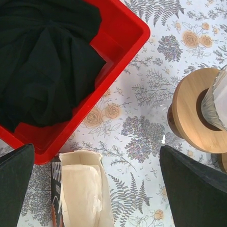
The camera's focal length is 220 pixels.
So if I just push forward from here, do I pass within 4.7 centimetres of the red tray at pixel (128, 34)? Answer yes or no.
no
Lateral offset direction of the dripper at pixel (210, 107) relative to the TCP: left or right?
right
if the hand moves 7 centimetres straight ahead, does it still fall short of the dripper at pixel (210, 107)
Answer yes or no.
yes
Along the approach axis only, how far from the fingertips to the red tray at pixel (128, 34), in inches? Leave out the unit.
11.7
